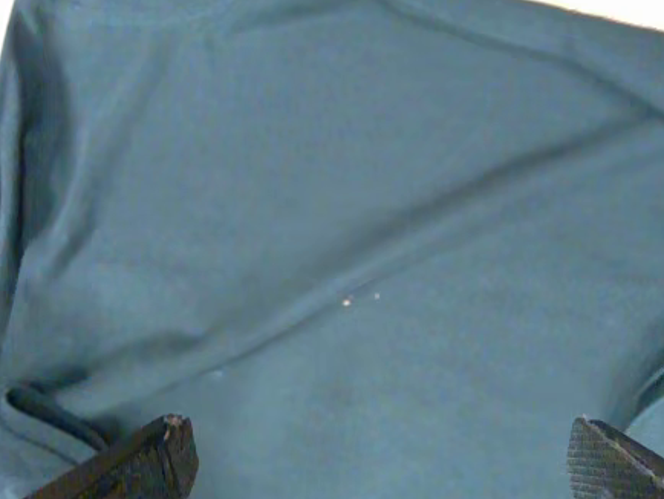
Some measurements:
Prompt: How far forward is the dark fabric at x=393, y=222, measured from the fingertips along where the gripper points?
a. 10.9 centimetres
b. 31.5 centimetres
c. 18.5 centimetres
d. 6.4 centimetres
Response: c.

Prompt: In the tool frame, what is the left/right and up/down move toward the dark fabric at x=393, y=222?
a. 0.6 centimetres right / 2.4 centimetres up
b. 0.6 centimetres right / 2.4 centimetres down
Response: b.

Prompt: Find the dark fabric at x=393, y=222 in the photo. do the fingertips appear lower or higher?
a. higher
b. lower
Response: b.

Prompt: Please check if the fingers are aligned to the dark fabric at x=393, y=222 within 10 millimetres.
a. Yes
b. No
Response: b.

